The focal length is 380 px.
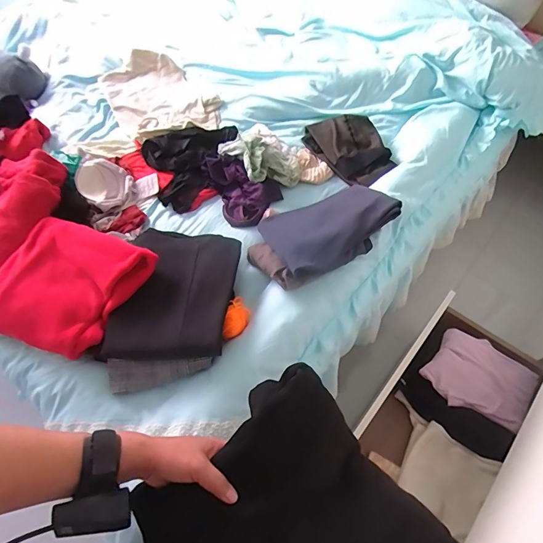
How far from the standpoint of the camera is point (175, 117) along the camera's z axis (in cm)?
118.8

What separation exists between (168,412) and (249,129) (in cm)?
82.7

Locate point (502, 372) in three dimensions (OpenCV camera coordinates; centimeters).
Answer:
(67.1, 29.5, 112.0)

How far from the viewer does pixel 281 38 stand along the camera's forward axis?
1441 millimetres

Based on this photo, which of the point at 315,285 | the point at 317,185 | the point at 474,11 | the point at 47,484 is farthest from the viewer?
the point at 474,11

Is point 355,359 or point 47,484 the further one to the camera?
point 355,359

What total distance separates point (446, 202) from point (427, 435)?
689 mm

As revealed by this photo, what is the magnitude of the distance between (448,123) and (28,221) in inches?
46.62

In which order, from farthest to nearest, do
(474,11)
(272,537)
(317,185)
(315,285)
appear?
1. (474,11)
2. (317,185)
3. (315,285)
4. (272,537)

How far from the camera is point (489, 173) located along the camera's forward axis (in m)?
1.25

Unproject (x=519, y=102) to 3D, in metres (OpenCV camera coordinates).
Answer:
(0.754, -0.513, 1.168)

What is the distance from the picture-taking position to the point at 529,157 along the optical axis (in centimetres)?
194.7

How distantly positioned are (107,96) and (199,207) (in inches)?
21.68

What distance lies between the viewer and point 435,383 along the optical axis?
1.10 metres

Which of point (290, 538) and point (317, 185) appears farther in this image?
point (317, 185)

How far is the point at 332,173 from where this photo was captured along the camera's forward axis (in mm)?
1084

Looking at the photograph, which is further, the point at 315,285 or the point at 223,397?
the point at 315,285

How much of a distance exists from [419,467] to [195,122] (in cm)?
122.4

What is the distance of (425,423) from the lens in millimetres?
1163

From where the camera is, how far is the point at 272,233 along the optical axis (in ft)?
3.07

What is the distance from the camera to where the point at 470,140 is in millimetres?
1170

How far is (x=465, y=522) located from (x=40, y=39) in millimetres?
2072

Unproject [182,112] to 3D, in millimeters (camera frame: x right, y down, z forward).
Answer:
(-277, -495, 1198)
